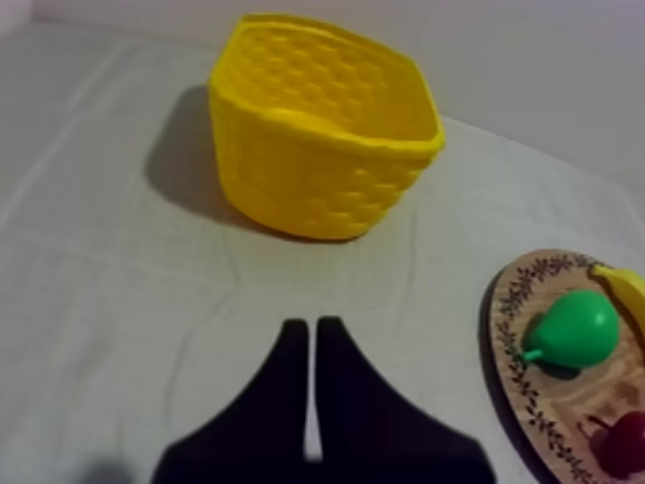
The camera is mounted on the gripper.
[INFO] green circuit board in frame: no
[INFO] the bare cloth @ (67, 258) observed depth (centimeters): 35.4
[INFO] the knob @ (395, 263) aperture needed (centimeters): not in view
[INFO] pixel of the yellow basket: (310, 182)
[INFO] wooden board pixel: (511, 373)
